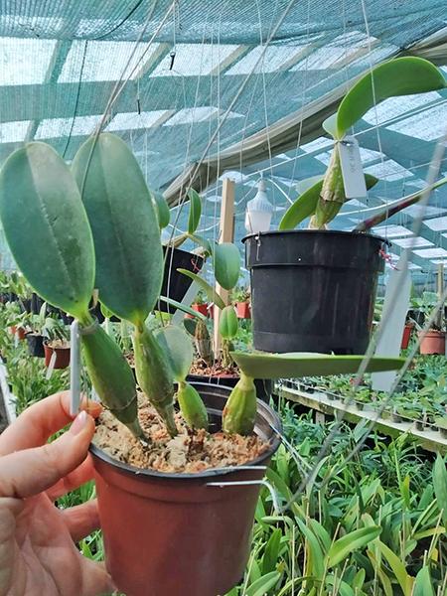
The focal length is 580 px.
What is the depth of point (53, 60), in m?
1.545
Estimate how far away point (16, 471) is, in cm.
40.4
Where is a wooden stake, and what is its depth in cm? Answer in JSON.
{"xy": [223, 237], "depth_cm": 104.8}
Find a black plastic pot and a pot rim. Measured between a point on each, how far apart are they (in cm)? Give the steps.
Black plastic pot: at (313, 289), depth: about 54.6 cm
Pot rim: at (194, 475), depth: about 35.8 cm
Difference in the image plane: about 15.6 cm
Depth difference = 54.6 - 35.8 = 18.8 cm
Straight-line distance = sqrt(difference in the image plane^2 + depth difference^2) = sqrt(15.6^2 + 18.8^2) = 24.4 cm
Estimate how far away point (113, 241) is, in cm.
37.7
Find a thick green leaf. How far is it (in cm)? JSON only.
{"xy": [120, 228], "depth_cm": 37.7}
